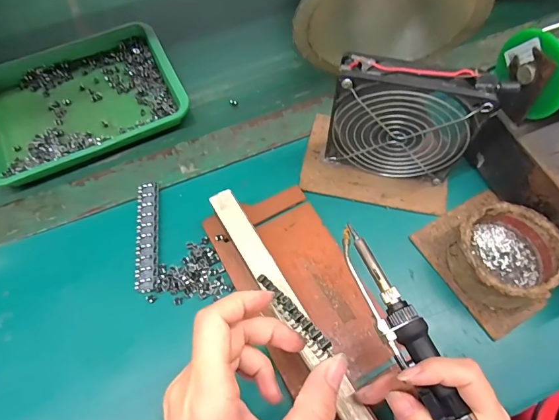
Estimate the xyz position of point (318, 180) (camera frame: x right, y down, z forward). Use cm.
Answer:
(3.9, -2.9, 39.0)

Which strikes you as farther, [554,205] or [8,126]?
[8,126]

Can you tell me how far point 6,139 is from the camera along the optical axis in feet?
1.394

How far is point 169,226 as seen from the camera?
0.368 metres

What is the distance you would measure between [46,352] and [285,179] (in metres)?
0.259

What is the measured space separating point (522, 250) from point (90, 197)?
16.42 inches

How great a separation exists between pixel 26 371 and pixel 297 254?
0.796ft

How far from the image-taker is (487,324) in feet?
1.061

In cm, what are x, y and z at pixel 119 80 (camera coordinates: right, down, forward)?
(-19.0, -15.4, 45.9)

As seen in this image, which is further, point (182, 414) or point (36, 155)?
point (36, 155)

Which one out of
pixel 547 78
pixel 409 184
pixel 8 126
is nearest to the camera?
pixel 547 78

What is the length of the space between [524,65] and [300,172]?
0.209 metres

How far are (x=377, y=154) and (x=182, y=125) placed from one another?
8.55 inches

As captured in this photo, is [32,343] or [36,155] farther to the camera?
[36,155]

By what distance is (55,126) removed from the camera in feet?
1.413

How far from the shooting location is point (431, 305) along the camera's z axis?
336 millimetres

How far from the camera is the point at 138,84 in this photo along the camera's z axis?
0.455m

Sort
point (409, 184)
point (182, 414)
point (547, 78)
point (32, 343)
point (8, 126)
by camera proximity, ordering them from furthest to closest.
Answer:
1. point (8, 126)
2. point (409, 184)
3. point (32, 343)
4. point (547, 78)
5. point (182, 414)

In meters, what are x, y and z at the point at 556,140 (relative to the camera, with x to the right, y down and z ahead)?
(0.233, -0.058, 0.325)

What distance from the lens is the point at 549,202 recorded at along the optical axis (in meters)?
0.321

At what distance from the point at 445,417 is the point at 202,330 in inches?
6.29

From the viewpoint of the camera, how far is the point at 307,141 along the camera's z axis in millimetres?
413

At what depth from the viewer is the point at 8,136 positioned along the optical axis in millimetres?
427
